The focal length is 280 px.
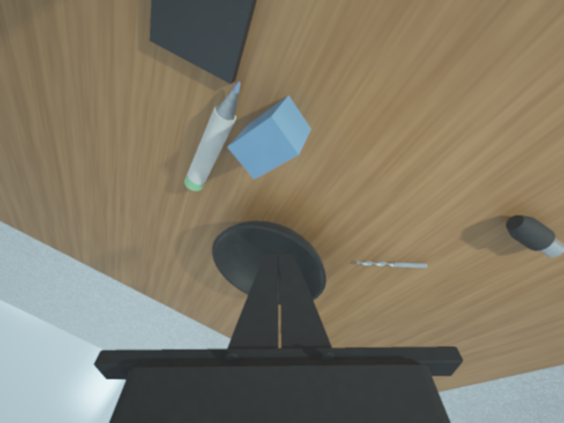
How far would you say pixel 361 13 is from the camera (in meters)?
0.139

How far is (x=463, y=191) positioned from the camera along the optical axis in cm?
18.1

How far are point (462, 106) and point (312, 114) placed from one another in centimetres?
8.2

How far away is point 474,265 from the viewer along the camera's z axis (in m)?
0.216

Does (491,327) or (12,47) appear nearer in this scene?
(12,47)

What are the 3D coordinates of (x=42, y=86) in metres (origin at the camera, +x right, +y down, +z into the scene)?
(-0.190, -0.099, 0.224)

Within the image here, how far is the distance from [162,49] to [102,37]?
44 mm

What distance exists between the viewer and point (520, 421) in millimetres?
1806

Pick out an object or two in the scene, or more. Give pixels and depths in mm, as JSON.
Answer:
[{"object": "tile", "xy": [204, 32], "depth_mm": 158}, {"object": "bowl", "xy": [252, 248], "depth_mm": 271}, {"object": "plug", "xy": [534, 235], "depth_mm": 169}, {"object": "block", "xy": [270, 138], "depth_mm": 156}, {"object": "marker", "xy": [212, 140], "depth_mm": 192}]

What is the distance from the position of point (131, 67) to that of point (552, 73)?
239mm

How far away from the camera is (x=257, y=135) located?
157 millimetres

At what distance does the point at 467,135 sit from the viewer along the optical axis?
16.0 cm

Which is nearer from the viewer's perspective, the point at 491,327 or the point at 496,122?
the point at 496,122

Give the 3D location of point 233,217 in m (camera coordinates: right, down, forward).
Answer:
(-0.045, 0.005, 0.258)

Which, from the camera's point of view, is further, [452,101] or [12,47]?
[12,47]

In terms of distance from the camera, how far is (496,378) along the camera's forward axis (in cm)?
30.2

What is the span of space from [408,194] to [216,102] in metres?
0.145

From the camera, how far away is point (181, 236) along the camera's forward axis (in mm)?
299
